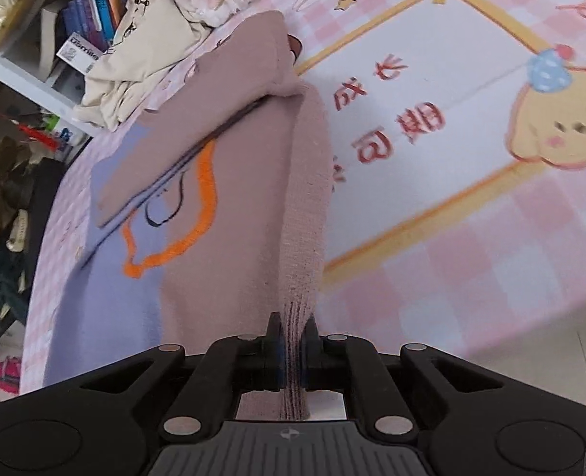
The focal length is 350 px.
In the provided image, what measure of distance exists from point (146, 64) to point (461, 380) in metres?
0.636

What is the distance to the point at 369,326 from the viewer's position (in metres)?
0.176

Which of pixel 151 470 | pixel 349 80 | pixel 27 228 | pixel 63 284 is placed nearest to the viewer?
pixel 151 470

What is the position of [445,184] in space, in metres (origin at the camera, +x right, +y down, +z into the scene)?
(0.082, -0.028, 0.180)

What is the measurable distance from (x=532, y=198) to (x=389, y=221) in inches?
3.12

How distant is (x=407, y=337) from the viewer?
16.2 centimetres

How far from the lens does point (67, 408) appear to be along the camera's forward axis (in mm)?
53

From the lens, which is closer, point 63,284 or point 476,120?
point 476,120

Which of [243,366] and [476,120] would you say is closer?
[243,366]

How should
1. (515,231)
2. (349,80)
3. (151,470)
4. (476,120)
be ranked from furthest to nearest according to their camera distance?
(349,80)
(476,120)
(515,231)
(151,470)

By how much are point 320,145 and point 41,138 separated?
2.601ft

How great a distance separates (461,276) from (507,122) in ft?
0.303

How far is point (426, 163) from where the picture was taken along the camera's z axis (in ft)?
0.627

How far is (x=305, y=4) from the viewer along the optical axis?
357 millimetres

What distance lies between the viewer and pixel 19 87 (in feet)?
1.717

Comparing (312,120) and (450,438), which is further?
(312,120)

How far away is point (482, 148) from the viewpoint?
0.173 m

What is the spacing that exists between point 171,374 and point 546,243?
0.160 metres

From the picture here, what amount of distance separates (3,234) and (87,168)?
12.48 inches

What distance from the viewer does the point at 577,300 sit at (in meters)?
0.118

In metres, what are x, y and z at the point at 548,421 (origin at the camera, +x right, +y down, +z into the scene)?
(0.049, 0.035, 0.049)

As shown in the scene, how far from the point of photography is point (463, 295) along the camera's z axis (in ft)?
0.502

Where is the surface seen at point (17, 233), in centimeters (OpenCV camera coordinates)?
(-63.7, -0.9, 65.3)
